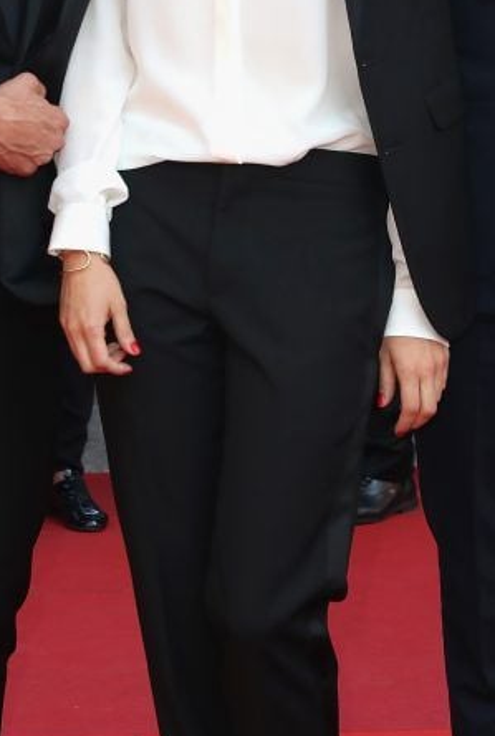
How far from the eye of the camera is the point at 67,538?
5373 millimetres

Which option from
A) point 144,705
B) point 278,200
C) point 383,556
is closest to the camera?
point 278,200

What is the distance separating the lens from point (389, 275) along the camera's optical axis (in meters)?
2.94

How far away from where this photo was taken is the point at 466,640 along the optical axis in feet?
10.2

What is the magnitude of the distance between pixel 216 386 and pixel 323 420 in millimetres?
146

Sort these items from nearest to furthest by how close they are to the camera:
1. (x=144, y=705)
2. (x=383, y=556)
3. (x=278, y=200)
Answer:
(x=278, y=200) < (x=144, y=705) < (x=383, y=556)

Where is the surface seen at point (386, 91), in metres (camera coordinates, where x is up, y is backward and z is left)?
(0.34, -2.82, -0.17)

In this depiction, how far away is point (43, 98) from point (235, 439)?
1.61 feet

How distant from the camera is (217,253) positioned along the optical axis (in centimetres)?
284

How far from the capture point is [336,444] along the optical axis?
2864 mm

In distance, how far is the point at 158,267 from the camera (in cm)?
286

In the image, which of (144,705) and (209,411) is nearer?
(209,411)

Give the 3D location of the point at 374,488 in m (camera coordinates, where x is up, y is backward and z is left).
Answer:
(-0.28, -5.47, -0.30)

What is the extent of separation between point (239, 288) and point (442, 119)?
0.33 meters

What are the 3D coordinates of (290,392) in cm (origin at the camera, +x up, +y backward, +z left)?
(-3, -282, -5)

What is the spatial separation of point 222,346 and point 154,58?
365 millimetres

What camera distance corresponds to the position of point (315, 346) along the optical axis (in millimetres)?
2845

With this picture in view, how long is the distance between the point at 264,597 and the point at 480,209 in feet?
1.95

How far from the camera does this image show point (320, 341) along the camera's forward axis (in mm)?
2851

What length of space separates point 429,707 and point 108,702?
0.58m

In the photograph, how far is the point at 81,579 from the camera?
5043 mm

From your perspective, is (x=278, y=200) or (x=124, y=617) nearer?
(x=278, y=200)

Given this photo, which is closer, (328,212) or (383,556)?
(328,212)
